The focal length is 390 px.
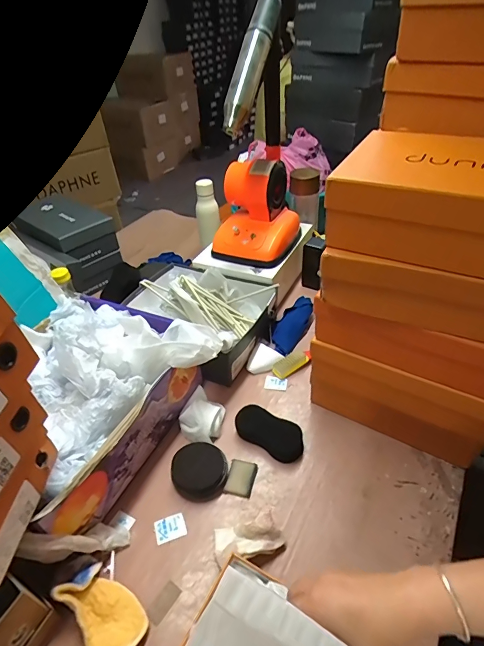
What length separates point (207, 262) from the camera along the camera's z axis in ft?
3.200

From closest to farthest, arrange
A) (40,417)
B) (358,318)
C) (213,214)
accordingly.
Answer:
(40,417) → (358,318) → (213,214)

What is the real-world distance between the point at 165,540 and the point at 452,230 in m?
0.573

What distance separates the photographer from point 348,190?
0.452 m

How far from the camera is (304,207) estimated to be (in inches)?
42.52

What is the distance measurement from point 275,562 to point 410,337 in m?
0.372

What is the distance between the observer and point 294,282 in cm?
106.8

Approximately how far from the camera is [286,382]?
80.5cm

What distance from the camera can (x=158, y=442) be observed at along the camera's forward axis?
0.704 m

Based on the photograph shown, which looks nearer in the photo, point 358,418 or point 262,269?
point 358,418

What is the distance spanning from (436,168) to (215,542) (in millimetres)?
587

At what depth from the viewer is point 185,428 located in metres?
0.719

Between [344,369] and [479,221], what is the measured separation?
31.0cm

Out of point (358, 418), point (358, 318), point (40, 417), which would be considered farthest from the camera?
point (358, 418)

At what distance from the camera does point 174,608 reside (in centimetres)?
52.2

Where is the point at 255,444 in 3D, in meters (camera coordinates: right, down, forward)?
(0.025, 0.217, 0.696)

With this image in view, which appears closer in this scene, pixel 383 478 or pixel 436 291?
pixel 436 291

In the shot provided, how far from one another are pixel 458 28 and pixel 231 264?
0.580 meters

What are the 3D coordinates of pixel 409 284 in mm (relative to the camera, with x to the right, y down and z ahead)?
(206, -47, 482)

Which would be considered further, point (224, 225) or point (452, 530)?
point (224, 225)

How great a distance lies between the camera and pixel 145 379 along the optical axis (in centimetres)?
67.0

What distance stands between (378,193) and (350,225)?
0.055m

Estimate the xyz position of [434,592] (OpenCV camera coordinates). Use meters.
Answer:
(0.158, 0.221, 0.319)
